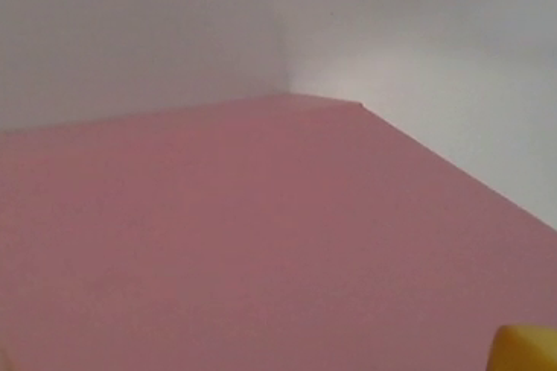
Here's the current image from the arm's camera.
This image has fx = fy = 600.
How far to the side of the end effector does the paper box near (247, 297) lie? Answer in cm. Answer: Right: 0.3 centimeters.
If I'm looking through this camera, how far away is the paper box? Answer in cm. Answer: 12.5 centimeters.
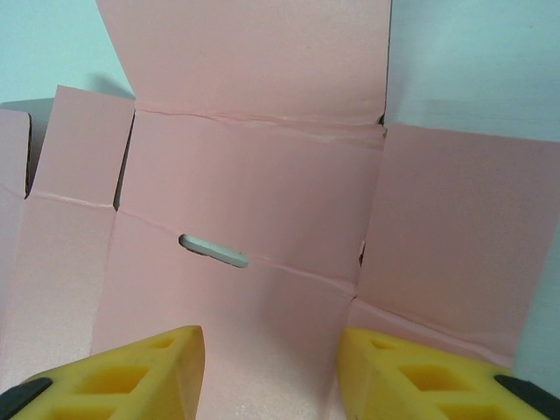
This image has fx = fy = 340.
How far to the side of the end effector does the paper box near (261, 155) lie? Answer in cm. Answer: Left: 0.8 centimeters.
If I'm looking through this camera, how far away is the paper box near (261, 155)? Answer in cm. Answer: 11.4 centimeters.
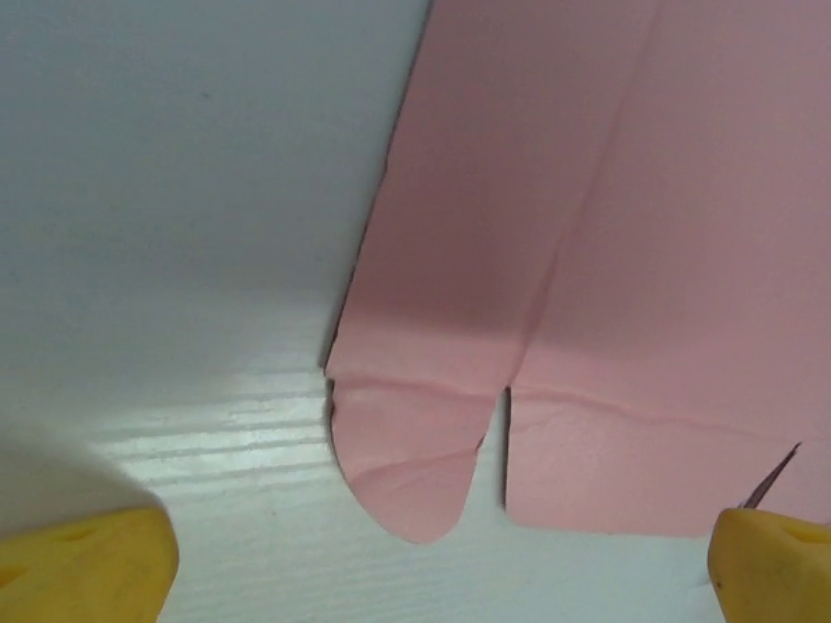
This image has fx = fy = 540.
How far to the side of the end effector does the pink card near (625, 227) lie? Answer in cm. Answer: Right: 3.9 centimeters.
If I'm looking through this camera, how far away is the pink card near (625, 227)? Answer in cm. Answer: 12.0 centimeters.
